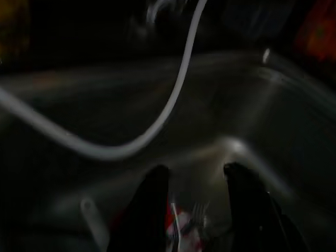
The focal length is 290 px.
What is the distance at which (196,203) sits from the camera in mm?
511

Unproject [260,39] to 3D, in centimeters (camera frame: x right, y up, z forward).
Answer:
(18.0, 16.9, 56.1)

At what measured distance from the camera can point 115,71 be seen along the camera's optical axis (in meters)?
0.368

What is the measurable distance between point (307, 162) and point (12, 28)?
501 millimetres

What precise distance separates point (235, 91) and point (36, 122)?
0.365m

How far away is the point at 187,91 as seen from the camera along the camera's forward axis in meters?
0.464

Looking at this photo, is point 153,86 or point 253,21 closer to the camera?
point 153,86

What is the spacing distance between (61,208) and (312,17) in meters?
0.535

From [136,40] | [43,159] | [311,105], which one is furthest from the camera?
[311,105]

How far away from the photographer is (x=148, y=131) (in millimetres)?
411

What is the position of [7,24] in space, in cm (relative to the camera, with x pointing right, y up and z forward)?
(-16.5, 10.4, 29.9)

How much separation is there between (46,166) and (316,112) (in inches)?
17.40

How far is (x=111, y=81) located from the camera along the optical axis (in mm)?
364

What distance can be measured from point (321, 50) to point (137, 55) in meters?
0.368

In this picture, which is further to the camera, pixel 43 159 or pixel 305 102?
pixel 305 102

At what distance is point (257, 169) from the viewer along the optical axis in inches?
22.86

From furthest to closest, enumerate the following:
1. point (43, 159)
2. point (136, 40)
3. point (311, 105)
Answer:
point (311, 105), point (136, 40), point (43, 159)

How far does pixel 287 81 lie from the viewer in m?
0.528

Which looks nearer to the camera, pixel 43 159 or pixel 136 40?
pixel 43 159

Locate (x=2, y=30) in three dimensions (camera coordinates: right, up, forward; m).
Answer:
(-0.170, 0.097, 0.297)

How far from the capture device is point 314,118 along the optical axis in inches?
19.82

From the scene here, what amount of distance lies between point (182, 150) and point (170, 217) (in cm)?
15.4

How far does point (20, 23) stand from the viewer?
30.8 centimetres
